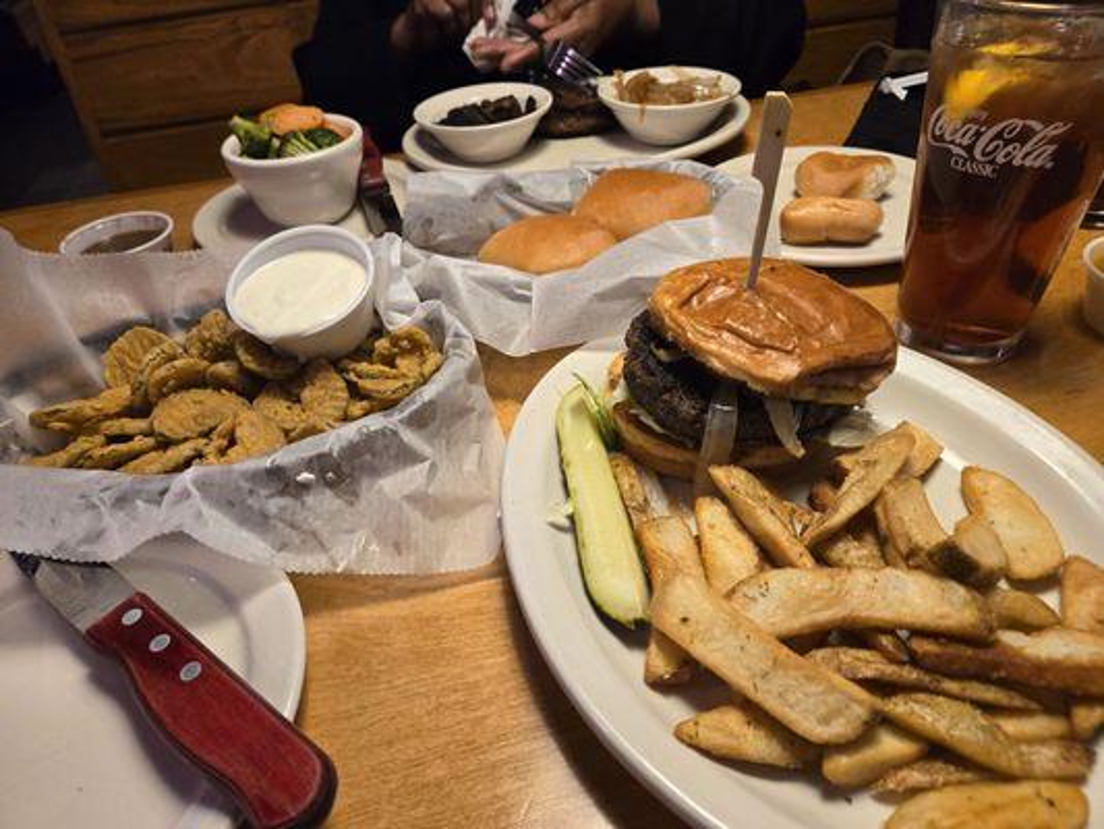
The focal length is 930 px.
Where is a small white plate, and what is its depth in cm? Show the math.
Position in the image: (580, 146)
Edges: (407, 158), (742, 129)
Size in pixels = √((742 − 407)² + (158 − 129)²) = 336 px
Physical size ≈ 24.8 cm
Distance = focal length × physical size / size in pixels = 930 × 24.8 / 336 = 68.6 cm
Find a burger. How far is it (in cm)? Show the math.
Position in the image: (752, 353)
Edges: (614, 407), (889, 326)
Size in pixels = √((889 − 614)² + (407 − 326)²) = 287 px
Physical size ≈ 11.8 cm
Distance = focal length × physical size / size in pixels = 930 × 11.8 / 287 = 38.2 cm
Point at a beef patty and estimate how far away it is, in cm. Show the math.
Position in the image: (694, 390)
Edges: (626, 363), (821, 427)
Size in pixels = √((821 − 626)² + (427 − 363)²) = 205 px
Physical size ≈ 8.6 cm
Distance = focal length × physical size / size in pixels = 930 × 8.6 / 205 = 39.0 cm
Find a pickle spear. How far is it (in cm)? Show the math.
Position in the image: (599, 515)
Edges: (568, 392), (628, 626)
Size in pixels = √((628 − 568)² + (626 − 392)²) = 242 px
Physical size ≈ 9.1 cm
Distance = focal length × physical size / size in pixels = 930 × 9.1 / 242 = 35.0 cm
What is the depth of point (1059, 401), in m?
0.422
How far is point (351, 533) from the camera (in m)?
0.368
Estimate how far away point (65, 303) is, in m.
0.448
